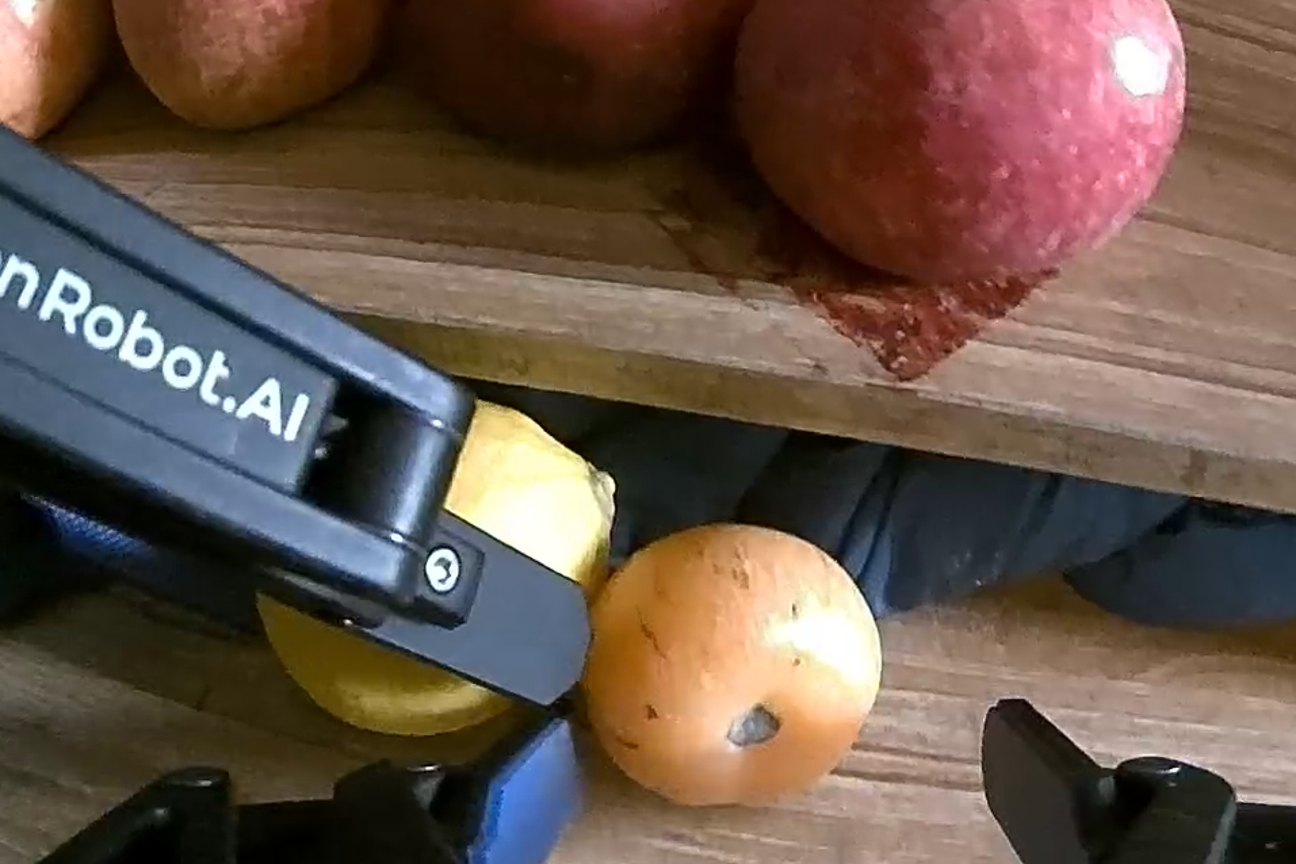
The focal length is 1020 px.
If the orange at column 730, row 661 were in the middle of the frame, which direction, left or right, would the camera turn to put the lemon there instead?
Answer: left
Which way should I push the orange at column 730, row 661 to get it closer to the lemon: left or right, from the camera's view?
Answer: left
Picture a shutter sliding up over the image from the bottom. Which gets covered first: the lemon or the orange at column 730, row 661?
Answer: the orange
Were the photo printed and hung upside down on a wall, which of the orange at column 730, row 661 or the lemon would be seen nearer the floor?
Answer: the lemon
